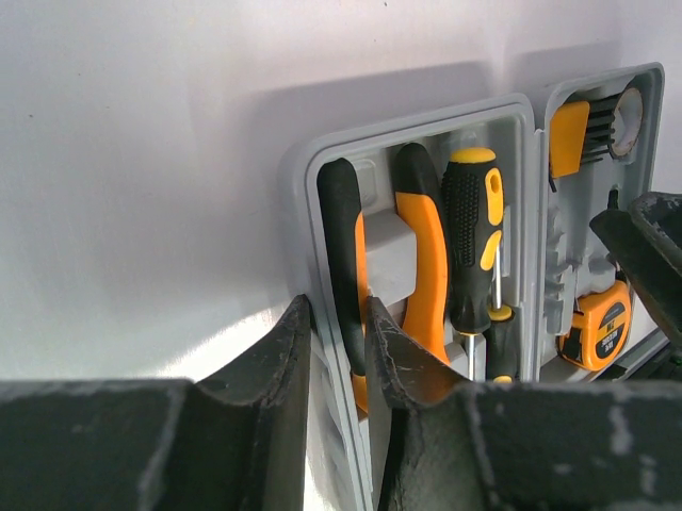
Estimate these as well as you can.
Which direction and how far sideways to align the fingertips with the black-and-yellow screwdriver at pixel <472, 180>? Reply in plain English. -> 5.1cm to the right to line up with the black-and-yellow screwdriver at pixel <472, 180>.
Please estimate how far the black-and-yellow screwdriver at pixel <472, 180> lies ahead of the gripper tips along its pointing axis. Reply in plain English. -> About 3.9cm.
Please say if the tape measure at pixel <595, 340> is on the left or right of the tool. Reply in plain English. -> Easy: right.
What is the projected distance from the fingertips to the tape measure at pixel <595, 340> along the approach direction? Reply in plain English. -> About 4.8cm.
